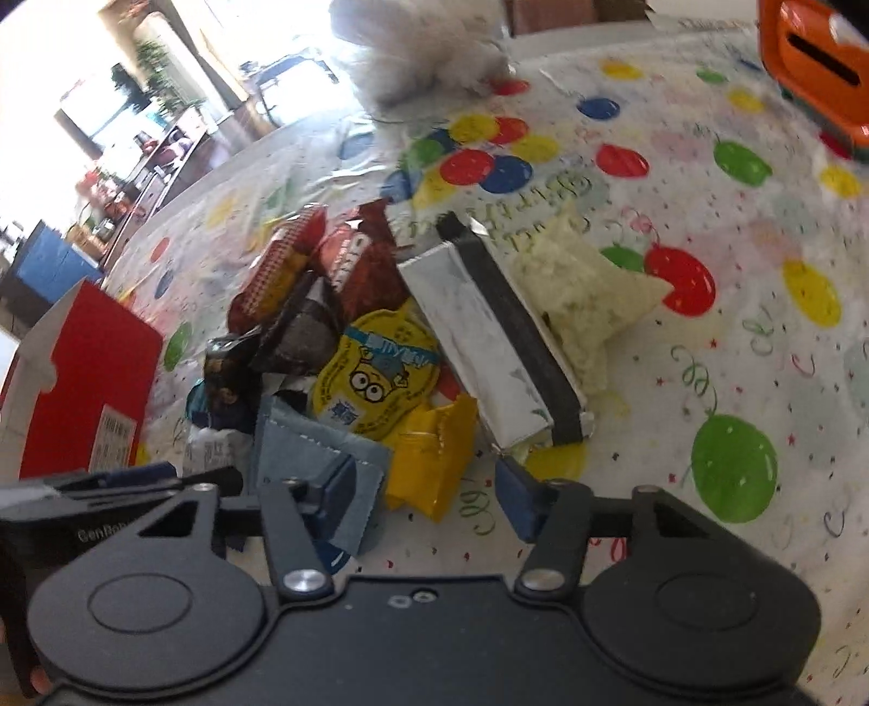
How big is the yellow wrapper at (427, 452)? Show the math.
True size ≈ 4.4 cm
Edges: (412, 508), (441, 405)
Apparent size = √((441 - 412)² + (508 - 405)²) = 107 px
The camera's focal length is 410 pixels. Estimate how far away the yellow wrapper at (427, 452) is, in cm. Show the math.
Depth = focal length × true size / apparent size = 410 × 4.4 / 107 = 16.9 cm
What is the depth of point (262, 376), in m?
0.247
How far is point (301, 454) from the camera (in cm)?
19.4
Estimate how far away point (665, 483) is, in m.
0.149
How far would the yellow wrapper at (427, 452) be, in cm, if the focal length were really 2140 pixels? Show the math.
Depth = focal length × true size / apparent size = 2140 × 4.4 / 107 = 88.0 cm
